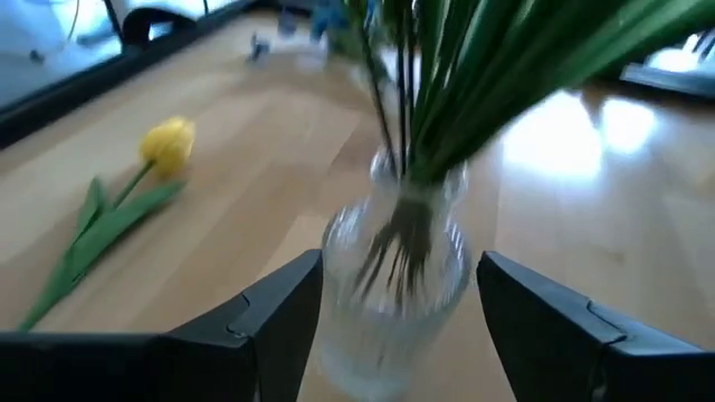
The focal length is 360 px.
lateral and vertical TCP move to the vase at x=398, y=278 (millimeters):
2 to the right / 10 down
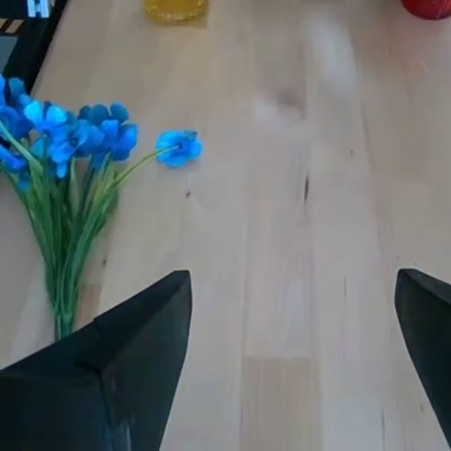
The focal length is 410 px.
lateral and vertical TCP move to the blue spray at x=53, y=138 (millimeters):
145 to the left / 12 up
